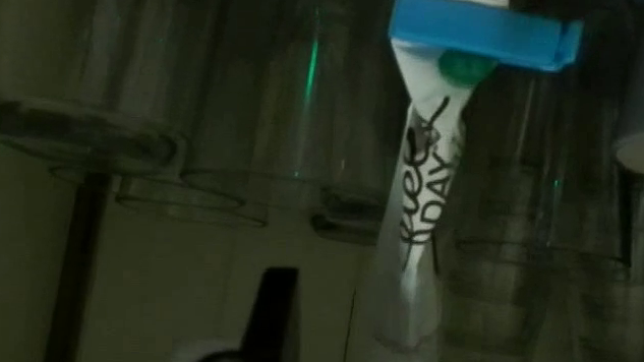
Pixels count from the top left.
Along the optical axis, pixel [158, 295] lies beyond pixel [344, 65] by 13.8 centimetres.
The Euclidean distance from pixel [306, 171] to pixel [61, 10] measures 11.9 centimetres.
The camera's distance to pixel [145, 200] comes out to 42.2 centimetres.
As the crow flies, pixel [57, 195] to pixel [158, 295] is 9.0 centimetres.
